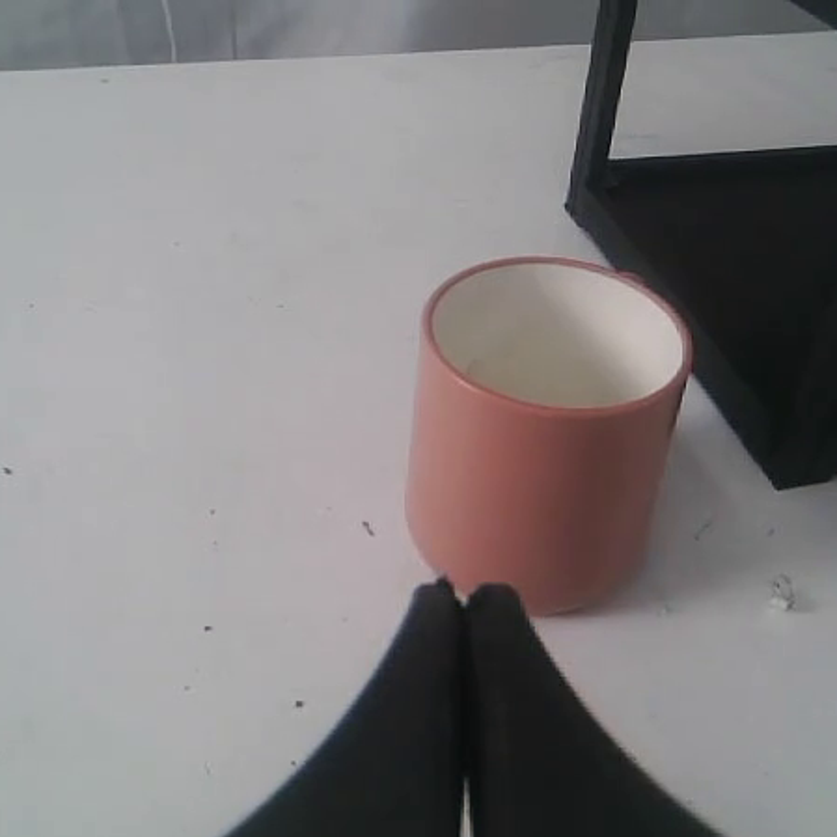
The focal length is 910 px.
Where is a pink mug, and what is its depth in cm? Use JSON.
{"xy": [547, 435], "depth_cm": 24.6}
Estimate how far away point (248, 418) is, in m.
0.362
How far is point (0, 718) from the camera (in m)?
0.257
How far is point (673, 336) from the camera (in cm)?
27.9
